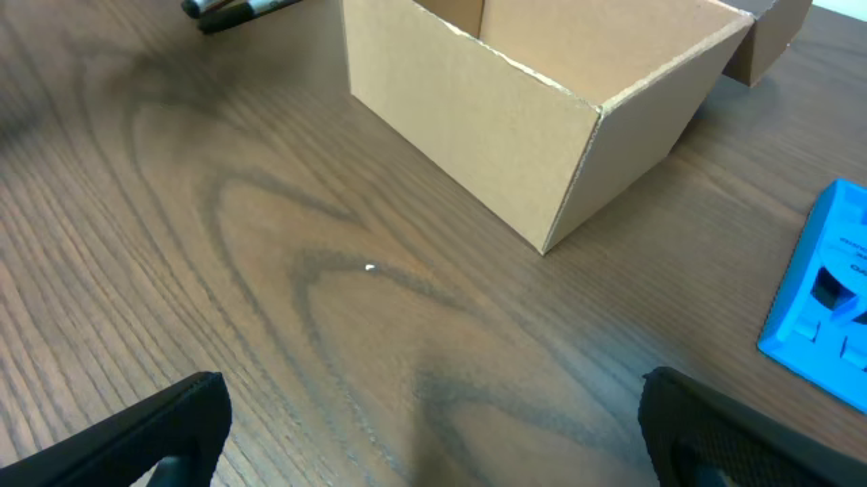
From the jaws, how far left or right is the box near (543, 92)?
4.8cm to the right
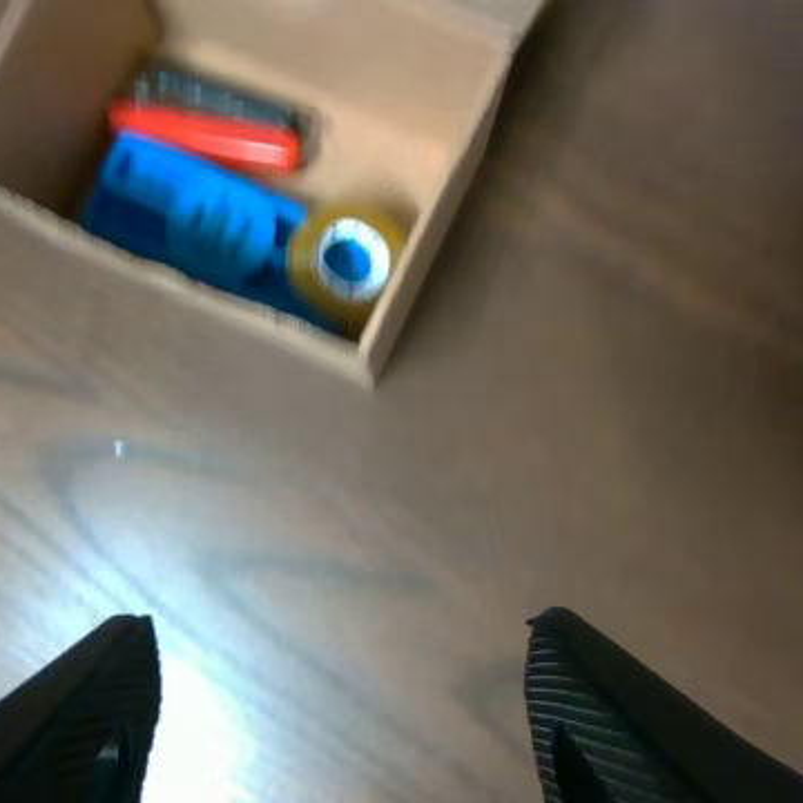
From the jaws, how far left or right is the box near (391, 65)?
2.2cm to the right
